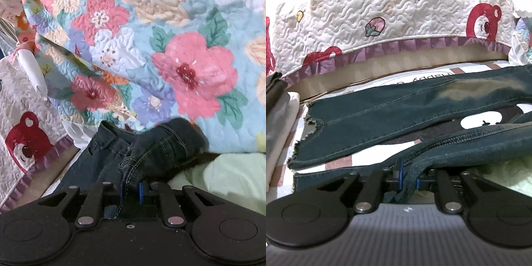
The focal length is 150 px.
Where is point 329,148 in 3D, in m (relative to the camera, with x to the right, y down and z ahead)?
(-0.168, 0.038, 0.344)

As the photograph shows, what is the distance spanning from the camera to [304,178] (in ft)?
0.961

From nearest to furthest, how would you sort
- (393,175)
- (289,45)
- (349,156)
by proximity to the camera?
(393,175) < (349,156) < (289,45)

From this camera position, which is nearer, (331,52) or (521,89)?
(521,89)

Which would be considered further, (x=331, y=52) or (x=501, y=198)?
(x=331, y=52)

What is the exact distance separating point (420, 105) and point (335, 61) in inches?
13.26

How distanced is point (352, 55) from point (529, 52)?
2.621 feet

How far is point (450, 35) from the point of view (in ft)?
1.557

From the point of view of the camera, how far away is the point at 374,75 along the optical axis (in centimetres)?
55.7

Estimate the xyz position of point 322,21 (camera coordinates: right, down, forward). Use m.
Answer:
(-0.264, -0.366, 0.362)

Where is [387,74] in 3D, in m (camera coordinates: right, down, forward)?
(-0.049, -0.227, 0.564)

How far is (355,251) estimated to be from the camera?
3.8 centimetres

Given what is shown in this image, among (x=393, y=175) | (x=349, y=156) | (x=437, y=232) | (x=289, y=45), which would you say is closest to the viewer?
(x=437, y=232)

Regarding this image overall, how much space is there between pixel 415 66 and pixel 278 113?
513 mm

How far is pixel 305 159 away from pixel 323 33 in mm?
399

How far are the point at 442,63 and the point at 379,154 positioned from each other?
18.40 inches

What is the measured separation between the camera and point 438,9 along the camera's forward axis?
0.400m

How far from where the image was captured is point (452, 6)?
393 mm

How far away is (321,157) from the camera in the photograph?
1.074 ft

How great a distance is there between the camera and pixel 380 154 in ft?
1.049

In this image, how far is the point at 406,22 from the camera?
0.428 m

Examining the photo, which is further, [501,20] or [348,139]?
[501,20]

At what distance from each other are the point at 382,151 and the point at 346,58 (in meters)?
0.372
